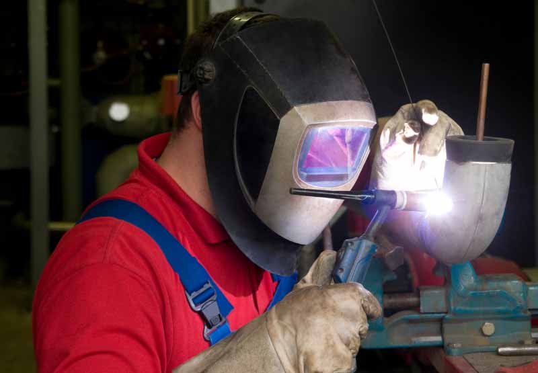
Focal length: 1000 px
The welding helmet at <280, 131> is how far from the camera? 1291 mm
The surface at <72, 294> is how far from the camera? 1150 mm
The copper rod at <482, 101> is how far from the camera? 1222 mm
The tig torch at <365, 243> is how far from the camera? 1215 mm
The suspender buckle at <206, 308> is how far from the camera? 1258 mm
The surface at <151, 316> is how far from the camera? 1181 mm
